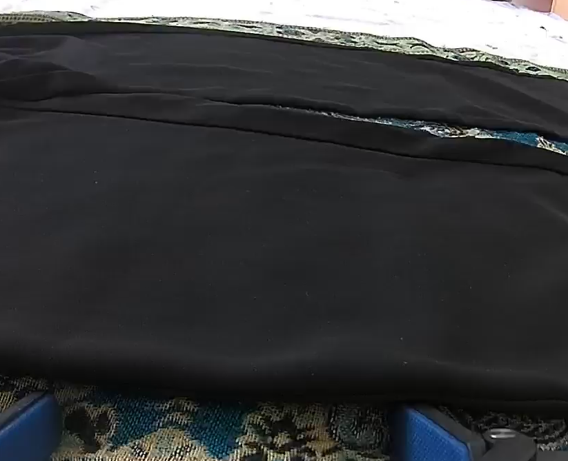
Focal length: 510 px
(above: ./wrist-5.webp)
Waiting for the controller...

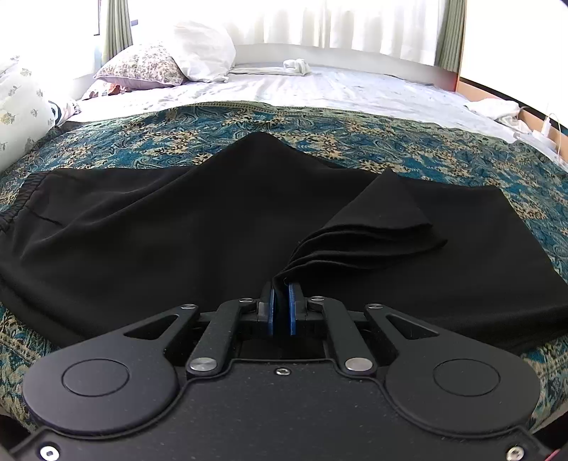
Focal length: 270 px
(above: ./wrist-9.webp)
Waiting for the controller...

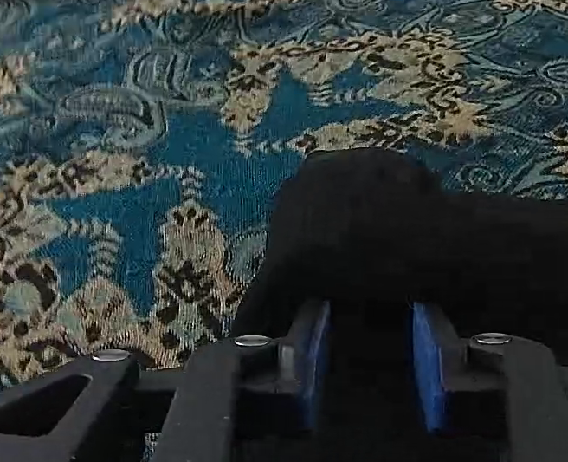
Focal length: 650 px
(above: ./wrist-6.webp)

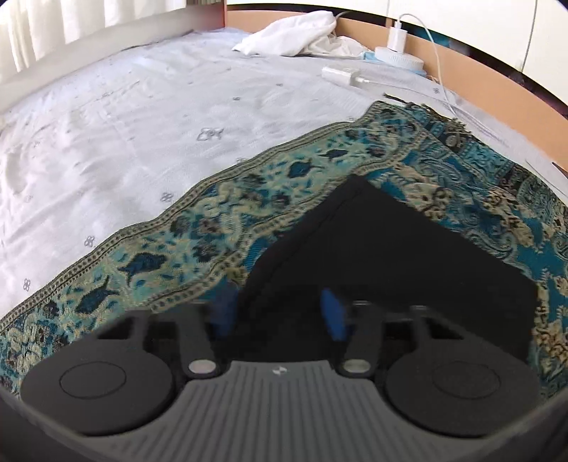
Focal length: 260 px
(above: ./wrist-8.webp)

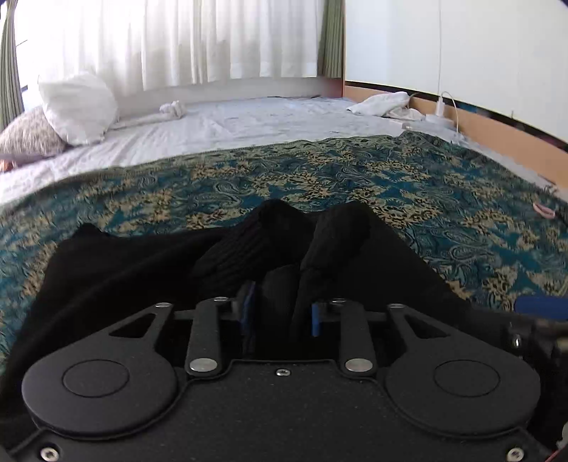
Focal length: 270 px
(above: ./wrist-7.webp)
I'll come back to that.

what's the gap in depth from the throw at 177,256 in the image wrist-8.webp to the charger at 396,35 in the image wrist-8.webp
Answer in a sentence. That's about 285 mm.
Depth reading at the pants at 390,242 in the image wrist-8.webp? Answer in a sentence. The camera is 185 mm from the pants at 390,242 in the image wrist-8.webp.
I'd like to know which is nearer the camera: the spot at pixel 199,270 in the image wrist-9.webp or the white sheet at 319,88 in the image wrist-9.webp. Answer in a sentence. The spot at pixel 199,270 in the image wrist-9.webp is closer to the camera.
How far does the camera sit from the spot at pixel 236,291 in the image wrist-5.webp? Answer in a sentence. Its depth is about 161 mm.
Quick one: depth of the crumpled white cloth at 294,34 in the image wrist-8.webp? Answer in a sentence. The crumpled white cloth at 294,34 in the image wrist-8.webp sits about 522 mm away.
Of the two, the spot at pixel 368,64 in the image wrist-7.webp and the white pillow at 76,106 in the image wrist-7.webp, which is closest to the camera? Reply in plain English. The white pillow at 76,106 in the image wrist-7.webp, I think.
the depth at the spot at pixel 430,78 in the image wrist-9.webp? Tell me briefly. 1391 mm, roughly.
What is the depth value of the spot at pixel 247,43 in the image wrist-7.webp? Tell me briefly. Roughly 1361 mm from the viewpoint.
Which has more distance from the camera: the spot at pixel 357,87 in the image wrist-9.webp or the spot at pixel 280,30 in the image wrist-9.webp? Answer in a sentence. The farther one is the spot at pixel 280,30 in the image wrist-9.webp.
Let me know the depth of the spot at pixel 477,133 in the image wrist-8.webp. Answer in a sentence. It's roughly 329 mm from the lens.
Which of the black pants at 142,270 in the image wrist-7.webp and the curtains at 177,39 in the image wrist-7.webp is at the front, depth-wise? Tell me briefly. Going with the black pants.
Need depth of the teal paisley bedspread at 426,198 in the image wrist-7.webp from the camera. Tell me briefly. Estimated at 363 mm.
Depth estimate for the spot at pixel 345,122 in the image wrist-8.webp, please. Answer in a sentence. It's 299 mm away.
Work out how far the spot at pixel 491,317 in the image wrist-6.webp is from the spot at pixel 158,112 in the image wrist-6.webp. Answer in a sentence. It comes to 184 mm.
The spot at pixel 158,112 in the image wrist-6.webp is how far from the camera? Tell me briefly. Looks like 280 mm.
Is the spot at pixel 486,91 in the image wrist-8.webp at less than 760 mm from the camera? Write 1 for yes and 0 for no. 1
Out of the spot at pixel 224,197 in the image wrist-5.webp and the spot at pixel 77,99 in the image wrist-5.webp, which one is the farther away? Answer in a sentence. The spot at pixel 77,99 in the image wrist-5.webp is farther.
